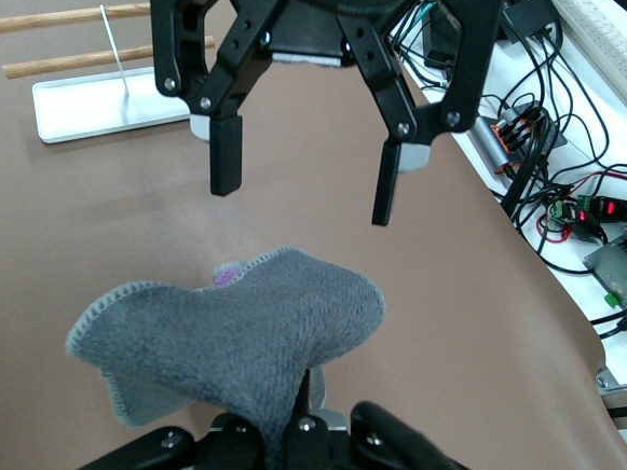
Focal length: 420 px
Input: Estimate how far from the lens the point at [406, 183] is. [metres]
Output: 0.582
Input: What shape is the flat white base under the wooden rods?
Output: It is a flat rectangle.
Input: Tell me if the towel at [233, 337] is nearer to the camera than 0.07 m.
Output: no
Input: From where the camera stands, is the point at [581, 57] or the point at [417, 224] closer?
Output: point at [417, 224]
Input: Depth to the point at [451, 25], please. [metres]
Output: 0.760
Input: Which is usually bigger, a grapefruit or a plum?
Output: A grapefruit
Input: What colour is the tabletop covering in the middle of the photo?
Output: Brownish tan
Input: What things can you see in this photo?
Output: A cloth, robot grippers, a wooden rack, cables and electronics
